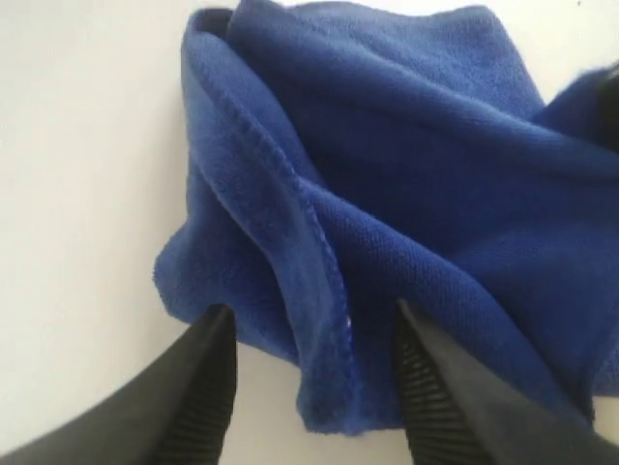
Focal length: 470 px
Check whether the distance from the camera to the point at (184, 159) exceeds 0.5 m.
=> no
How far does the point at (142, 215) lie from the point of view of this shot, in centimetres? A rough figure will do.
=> approximately 20 cm
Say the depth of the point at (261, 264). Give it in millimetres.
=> approximately 151 mm
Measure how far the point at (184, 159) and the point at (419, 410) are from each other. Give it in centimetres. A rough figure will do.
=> approximately 15 cm
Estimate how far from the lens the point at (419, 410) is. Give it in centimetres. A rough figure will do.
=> approximately 9 cm
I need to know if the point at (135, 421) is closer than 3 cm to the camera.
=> no
